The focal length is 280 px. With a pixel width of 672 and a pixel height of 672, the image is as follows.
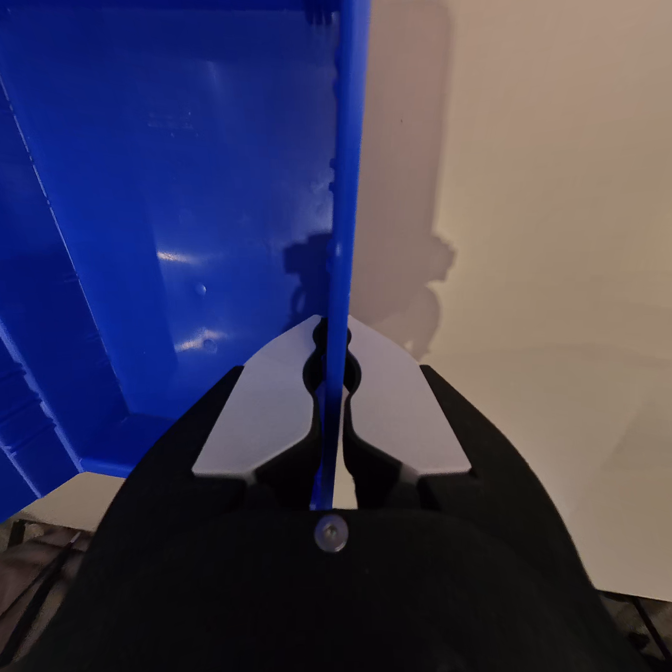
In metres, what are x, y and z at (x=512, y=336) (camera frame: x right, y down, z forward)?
(0.111, 0.001, 0.177)

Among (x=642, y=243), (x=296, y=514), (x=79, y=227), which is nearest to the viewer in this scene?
(x=296, y=514)

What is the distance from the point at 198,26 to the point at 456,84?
11.8 cm

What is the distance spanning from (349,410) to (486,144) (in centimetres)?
14.2

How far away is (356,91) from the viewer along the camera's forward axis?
0.062 m

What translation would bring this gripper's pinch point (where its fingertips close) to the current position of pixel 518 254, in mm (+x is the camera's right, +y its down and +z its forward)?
(102, -38, 10)

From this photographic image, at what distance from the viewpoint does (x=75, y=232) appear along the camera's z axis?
0.183 m

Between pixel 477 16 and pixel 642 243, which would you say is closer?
pixel 477 16

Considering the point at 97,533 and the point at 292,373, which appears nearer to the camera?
the point at 97,533

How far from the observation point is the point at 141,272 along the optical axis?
190 mm

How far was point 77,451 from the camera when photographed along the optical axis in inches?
8.50

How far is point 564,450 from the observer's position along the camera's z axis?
21.2cm

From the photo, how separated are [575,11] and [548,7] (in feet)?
0.035

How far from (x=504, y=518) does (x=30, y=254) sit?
263 millimetres

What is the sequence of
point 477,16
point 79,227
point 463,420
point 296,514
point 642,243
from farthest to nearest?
point 79,227, point 642,243, point 477,16, point 463,420, point 296,514

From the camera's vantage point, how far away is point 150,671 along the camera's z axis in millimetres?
37

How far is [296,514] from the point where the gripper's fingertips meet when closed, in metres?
0.101

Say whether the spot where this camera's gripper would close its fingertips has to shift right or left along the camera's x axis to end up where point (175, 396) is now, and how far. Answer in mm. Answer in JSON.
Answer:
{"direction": "left", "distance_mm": 135}

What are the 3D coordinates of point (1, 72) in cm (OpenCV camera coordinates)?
(-17.3, -13.6, 14.6)

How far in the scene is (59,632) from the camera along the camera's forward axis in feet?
0.139

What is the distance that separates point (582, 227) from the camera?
0.474 feet

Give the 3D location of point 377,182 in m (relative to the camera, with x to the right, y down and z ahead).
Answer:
(0.022, -0.081, 0.148)

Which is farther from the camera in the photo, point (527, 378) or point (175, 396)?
point (175, 396)

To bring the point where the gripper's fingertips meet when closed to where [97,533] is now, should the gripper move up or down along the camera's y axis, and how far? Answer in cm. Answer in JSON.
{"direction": "down", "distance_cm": 4.4}

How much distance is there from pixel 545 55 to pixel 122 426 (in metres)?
0.359

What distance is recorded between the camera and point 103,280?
0.197 m

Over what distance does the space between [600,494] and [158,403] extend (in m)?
0.376
